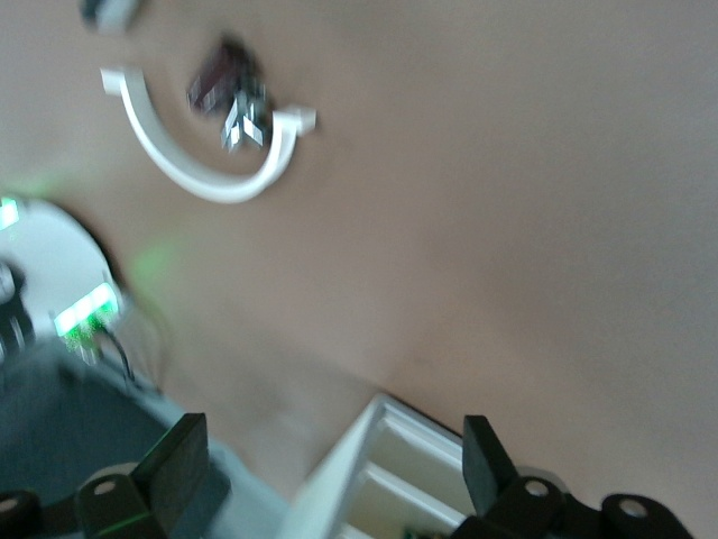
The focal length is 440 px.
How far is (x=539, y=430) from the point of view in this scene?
0.461 metres

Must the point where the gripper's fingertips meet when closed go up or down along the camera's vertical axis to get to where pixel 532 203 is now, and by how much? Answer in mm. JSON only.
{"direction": "up", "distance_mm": 115}

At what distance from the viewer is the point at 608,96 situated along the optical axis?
265 millimetres

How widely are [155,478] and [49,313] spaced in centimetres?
51.2

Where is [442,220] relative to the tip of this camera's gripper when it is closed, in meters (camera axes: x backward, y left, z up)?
(-0.193, -0.076, 0.106)

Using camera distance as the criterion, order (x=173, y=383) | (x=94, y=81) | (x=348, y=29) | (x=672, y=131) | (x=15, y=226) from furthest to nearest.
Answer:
1. (x=173, y=383)
2. (x=15, y=226)
3. (x=94, y=81)
4. (x=348, y=29)
5. (x=672, y=131)

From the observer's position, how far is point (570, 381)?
15.99 inches

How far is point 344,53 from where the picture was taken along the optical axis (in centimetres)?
30.8

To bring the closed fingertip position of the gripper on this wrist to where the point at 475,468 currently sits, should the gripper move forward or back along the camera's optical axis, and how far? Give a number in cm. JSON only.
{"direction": "back", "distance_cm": 2.9}

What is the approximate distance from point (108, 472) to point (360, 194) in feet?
0.965

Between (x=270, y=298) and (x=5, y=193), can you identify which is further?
(x=5, y=193)

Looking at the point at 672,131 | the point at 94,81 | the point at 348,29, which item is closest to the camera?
the point at 672,131

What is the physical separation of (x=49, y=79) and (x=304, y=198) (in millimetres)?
285

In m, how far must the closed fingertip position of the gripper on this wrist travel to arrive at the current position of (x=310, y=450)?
0.558

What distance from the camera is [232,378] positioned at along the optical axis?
63.6 cm

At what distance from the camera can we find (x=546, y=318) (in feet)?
1.231

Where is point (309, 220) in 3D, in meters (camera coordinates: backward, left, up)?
(-0.409, 0.050, 0.050)

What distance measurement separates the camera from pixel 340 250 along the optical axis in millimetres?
417

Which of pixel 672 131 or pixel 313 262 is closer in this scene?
pixel 672 131

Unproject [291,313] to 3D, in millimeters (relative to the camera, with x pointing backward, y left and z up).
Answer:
(-500, 82, -45)

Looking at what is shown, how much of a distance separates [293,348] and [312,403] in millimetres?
105

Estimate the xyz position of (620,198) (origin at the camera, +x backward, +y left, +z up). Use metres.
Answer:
(-0.297, -0.178, 0.052)

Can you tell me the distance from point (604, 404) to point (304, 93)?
1.267 ft

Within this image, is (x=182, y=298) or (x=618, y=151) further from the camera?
(x=182, y=298)

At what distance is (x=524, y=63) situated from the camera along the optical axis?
0.891 feet

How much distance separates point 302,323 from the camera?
50.3 cm

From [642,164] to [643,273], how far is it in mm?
86
